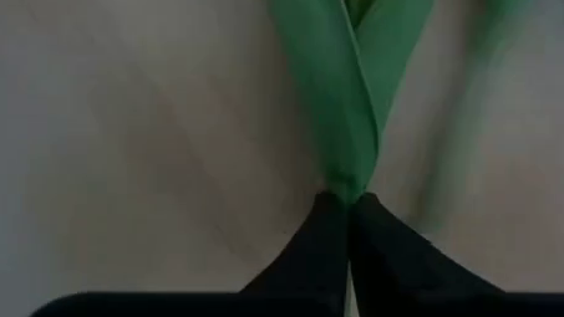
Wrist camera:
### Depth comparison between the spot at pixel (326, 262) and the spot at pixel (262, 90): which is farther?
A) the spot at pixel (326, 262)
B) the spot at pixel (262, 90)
B

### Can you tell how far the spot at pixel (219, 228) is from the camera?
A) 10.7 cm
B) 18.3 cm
A

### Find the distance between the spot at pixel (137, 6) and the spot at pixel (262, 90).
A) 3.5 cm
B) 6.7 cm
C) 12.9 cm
A

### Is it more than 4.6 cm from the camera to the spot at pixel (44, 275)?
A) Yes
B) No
A

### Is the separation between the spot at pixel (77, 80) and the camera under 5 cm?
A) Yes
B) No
B

